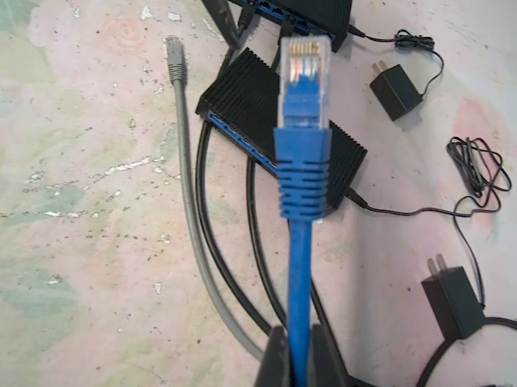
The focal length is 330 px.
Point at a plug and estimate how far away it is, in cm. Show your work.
Pixel: (451, 297)
Opposite edges: (430, 305), (471, 287)
Size in the image = sqrt((471 - 430)**2 + (305 - 287)**2) = 45 px
Physical size ~ 4.0 cm
Distance from the camera = focal length * physical size / size in the image = 330 * 4.0 / 45 = 29.3 cm
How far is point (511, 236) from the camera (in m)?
0.389
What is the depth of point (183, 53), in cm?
30.5
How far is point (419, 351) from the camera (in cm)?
29.3
